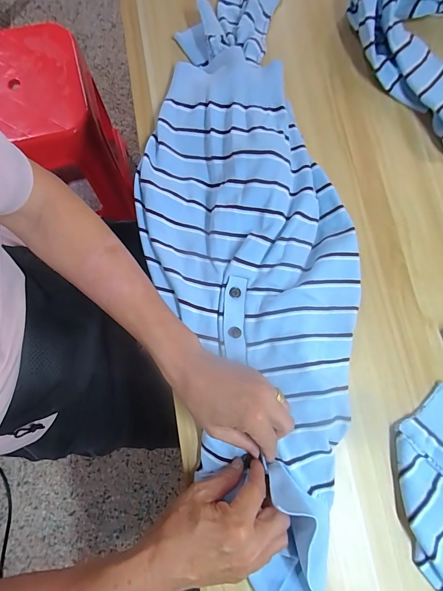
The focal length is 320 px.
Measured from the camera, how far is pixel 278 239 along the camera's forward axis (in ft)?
1.325

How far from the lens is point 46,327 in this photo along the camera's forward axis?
0.381 metres

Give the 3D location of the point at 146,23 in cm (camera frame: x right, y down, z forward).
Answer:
(-12.1, -42.8, 49.6)

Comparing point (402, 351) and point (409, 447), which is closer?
point (409, 447)

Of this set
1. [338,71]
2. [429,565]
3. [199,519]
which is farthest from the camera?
[338,71]

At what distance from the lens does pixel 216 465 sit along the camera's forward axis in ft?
1.211

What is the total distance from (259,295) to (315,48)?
392mm

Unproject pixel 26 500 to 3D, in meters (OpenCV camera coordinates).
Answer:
(-0.610, 0.637, 0.917)

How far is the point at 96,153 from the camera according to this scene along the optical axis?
0.717m

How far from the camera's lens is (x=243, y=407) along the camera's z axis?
0.319m

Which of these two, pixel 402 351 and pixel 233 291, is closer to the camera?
pixel 233 291

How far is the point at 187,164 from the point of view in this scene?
439mm

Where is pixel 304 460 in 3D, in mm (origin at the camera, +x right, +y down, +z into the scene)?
(91, 187, 376)

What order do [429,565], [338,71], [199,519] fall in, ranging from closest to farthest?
[199,519], [429,565], [338,71]

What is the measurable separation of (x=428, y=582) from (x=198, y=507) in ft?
0.957

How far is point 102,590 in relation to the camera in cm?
26.9

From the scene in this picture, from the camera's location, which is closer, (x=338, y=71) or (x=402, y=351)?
(x=402, y=351)

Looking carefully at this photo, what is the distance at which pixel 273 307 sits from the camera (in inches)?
15.46

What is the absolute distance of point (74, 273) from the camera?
317mm

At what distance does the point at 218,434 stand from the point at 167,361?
3.75 inches

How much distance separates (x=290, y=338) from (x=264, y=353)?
3.6cm

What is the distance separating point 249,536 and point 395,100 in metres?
0.602

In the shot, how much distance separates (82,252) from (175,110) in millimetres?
265
